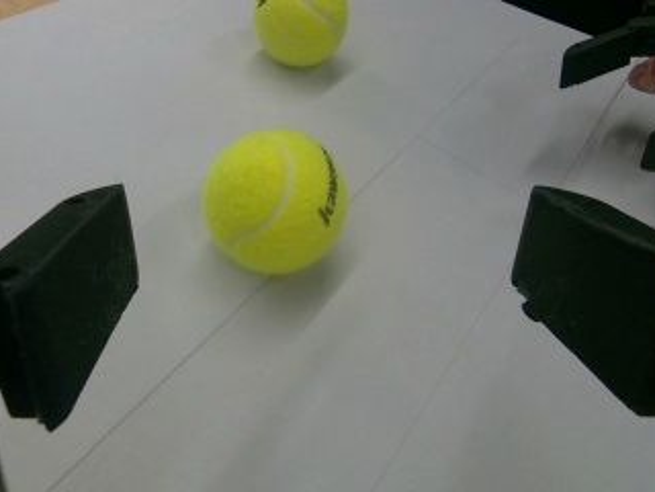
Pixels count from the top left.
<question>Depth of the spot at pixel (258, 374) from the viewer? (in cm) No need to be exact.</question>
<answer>19 cm</answer>
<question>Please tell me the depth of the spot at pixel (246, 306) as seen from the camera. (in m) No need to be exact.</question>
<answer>0.21 m</answer>
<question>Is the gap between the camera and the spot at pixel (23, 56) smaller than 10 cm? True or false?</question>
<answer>False</answer>
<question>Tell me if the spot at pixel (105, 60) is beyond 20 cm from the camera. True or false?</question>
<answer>True</answer>
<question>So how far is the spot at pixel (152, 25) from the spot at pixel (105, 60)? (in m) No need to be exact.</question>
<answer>0.06 m</answer>
